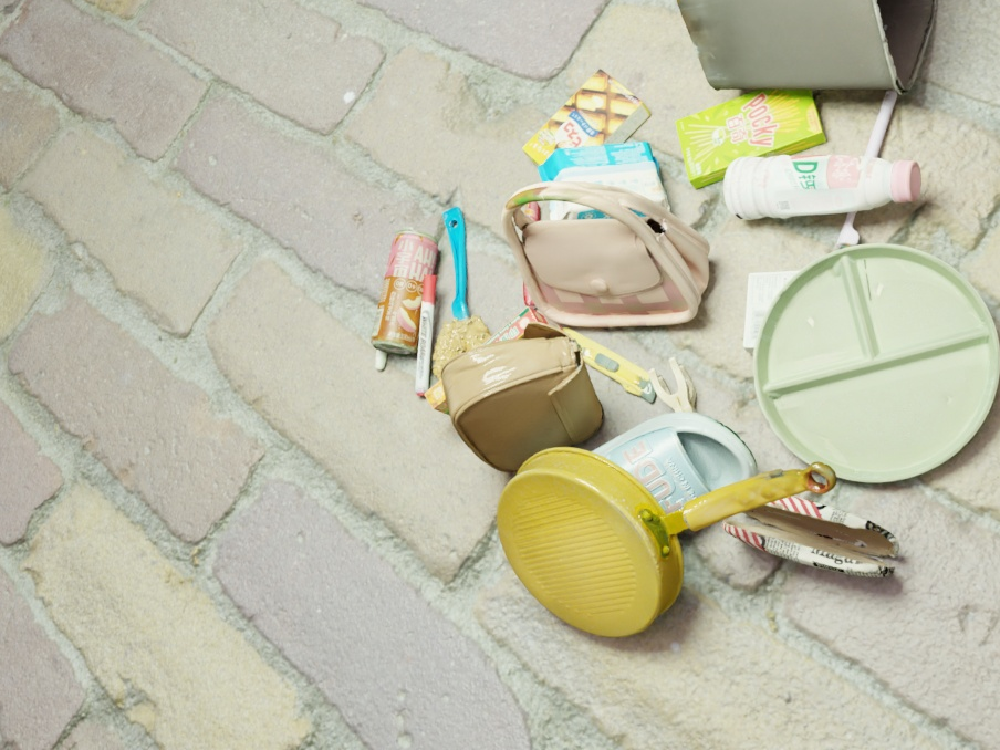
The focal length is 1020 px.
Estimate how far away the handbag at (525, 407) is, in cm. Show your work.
Edges: (433, 407), (578, 345)
True size across the view ≈ 16.2 cm
Size in pixels = √((578 − 433)² + (407 − 345)²) = 158 px
Distance from the camera = focal length × true size ÷ size in pixels = 1020 × 16.2 ÷ 158 = 104.6 cm
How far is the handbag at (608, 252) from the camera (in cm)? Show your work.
Edges: (512, 250), (710, 250)
True size across the view ≈ 20.4 cm
Size in pixels = 710 − 512 = 198 px
Distance from the camera = focal length × true size ÷ size in pixels = 1020 × 20.4 ÷ 198 = 105.1 cm
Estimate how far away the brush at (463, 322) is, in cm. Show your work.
Edges: (451, 207), (438, 378)
True size across the view ≈ 20.6 cm
Size in pixels = √((451 − 438)² + (378 − 207)²) = 171 px
Distance from the camera = focal length × true size ÷ size in pixels = 1020 × 20.6 ÷ 171 = 122.9 cm
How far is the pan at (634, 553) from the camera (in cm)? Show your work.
Edges: (520, 466), (833, 488)
True size across the view ≈ 29.0 cm
Size in pixels = √((833 − 520)² + (488 − 466)²) = 314 px
Distance from the camera = focal length × true size ÷ size in pixels = 1020 × 29.0 ÷ 314 = 94.2 cm
